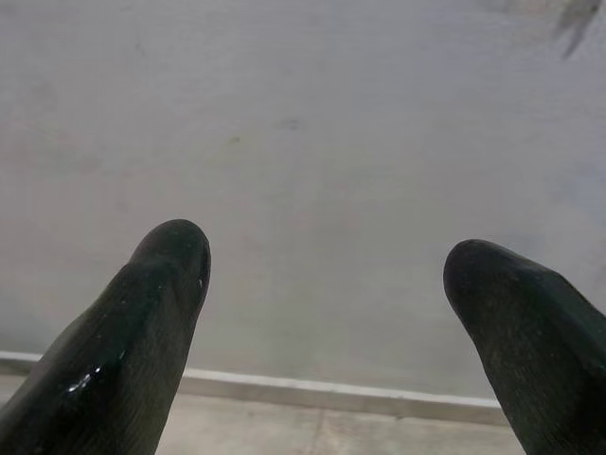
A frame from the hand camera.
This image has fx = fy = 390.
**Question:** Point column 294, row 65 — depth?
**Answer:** 0.422m

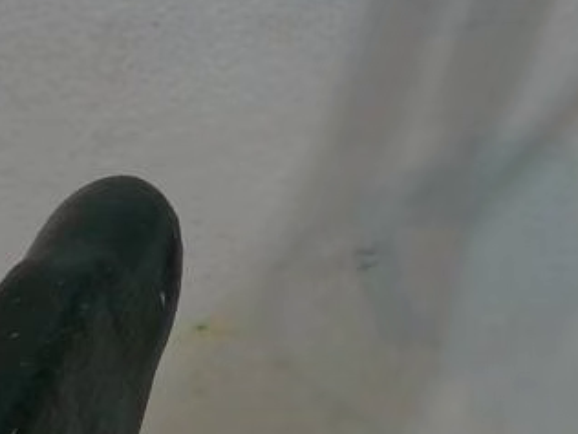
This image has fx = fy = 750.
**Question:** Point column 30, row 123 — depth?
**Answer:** 0.255m

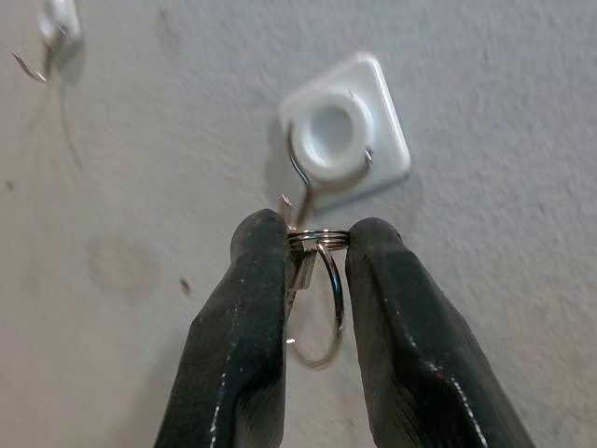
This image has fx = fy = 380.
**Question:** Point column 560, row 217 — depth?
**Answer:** 0.104m

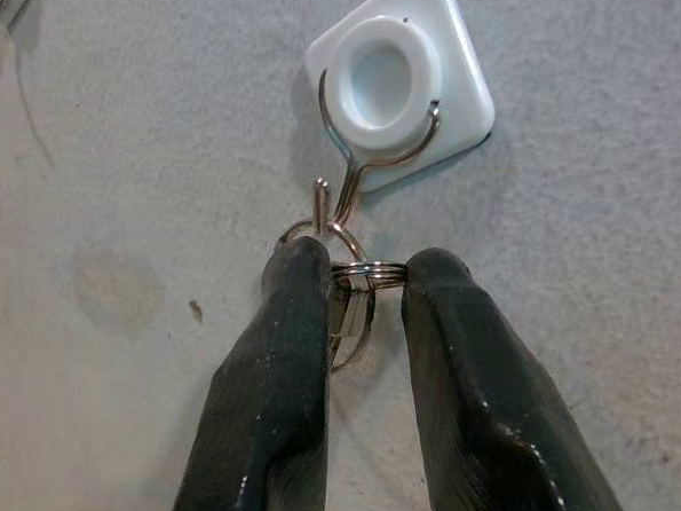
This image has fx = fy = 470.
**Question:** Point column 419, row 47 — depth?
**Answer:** 0.103m

